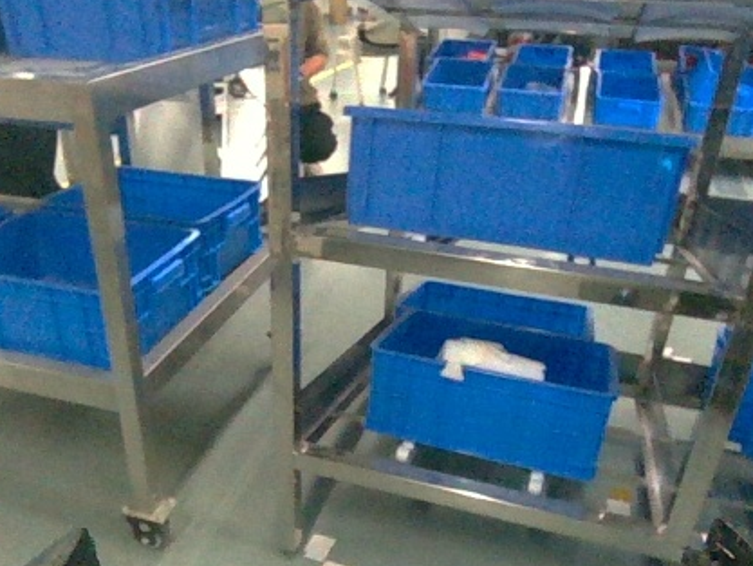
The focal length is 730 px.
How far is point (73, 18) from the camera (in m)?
1.280
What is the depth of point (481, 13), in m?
1.300
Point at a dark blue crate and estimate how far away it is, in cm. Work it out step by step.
Location: (520, 422)
Edge pixels: (372, 362), (608, 416)
Apparent size = √((608 − 372)² + (416 − 362)²) = 242 px
Real size ≈ 40.9 cm
Depth = focal length × real size / apparent size = 730 × 40.9 / 242 = 123.4 cm
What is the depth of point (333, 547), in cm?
149.4
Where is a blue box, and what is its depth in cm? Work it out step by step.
Location: (571, 190)
Edge pixels: (350, 163), (677, 201)
Apparent size = √((677 − 350)² + (201 − 163)²) = 329 px
Real size ≈ 45.7 cm
Depth = focal length × real size / apparent size = 730 × 45.7 / 329 = 101.4 cm
